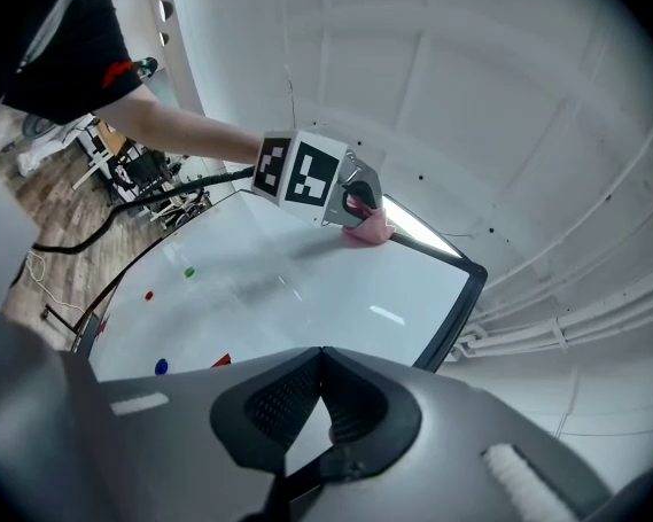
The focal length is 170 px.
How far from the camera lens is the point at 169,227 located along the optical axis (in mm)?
3381

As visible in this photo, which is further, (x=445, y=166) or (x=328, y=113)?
(x=328, y=113)

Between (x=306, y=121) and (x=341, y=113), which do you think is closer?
(x=341, y=113)

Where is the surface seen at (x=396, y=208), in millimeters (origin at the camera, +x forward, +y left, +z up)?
(1495, -639, 481)

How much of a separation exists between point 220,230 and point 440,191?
2.242 meters

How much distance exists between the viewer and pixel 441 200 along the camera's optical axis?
72.32 inches

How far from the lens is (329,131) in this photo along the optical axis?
2.489 meters

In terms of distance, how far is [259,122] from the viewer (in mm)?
2999

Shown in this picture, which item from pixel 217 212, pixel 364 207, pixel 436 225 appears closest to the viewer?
pixel 364 207

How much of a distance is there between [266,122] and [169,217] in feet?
10.567

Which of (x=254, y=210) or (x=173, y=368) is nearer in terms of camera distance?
(x=173, y=368)

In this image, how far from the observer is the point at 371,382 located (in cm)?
7.4

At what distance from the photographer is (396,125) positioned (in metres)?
1.689

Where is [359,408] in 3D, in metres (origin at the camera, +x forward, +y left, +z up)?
(0.075, -0.018, -0.079)

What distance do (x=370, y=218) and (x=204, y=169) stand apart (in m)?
5.534

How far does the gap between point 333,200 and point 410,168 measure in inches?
89.06

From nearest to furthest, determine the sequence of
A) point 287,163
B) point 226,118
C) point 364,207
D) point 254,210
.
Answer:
1. point 287,163
2. point 364,207
3. point 254,210
4. point 226,118

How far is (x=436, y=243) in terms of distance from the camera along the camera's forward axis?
1345 millimetres

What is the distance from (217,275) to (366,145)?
2630mm

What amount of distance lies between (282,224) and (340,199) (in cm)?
21.8

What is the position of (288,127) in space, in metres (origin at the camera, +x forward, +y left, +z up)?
(3.033, 0.760, 2.753)

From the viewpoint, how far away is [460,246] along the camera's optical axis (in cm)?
193.1

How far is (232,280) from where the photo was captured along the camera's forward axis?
0.291 m
